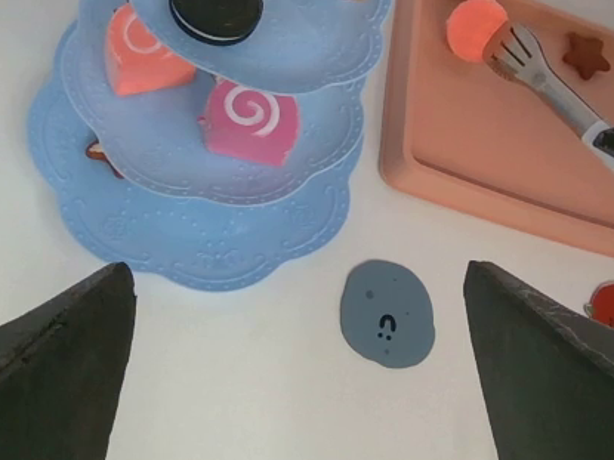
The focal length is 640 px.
[request] how far away is point (104, 184) from the camera in this shot
I need it in m.
[reply] ~0.480 meters
[request] Checking: how far is point (36, 286) from point (307, 70)? I need it in m.
[reply] ~0.263 meters
[request] What's the camera's distance to point (36, 286)? I need it in m.
[reply] ~0.453 meters
